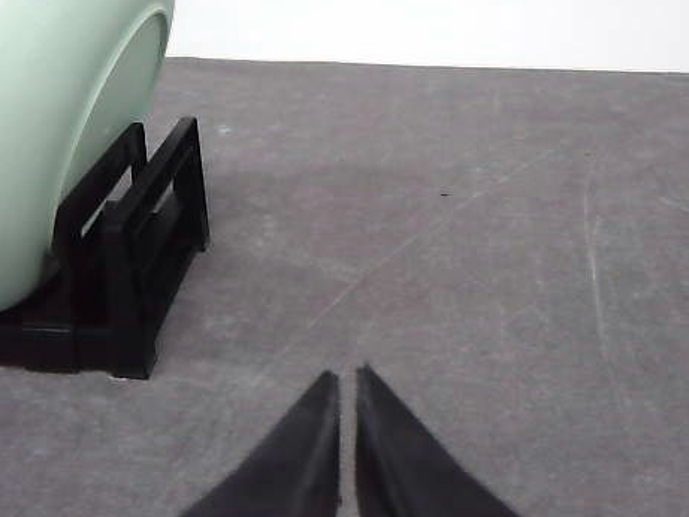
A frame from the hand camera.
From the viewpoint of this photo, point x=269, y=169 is 0.484 meters away.
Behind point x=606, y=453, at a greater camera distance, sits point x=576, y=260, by 0.118 meters.
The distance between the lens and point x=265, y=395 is 0.297 meters.
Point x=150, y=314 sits 0.308 meters from the camera.
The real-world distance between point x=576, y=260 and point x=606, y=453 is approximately 0.143 meters.
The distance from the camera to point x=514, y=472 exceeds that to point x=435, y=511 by 0.186 meters.
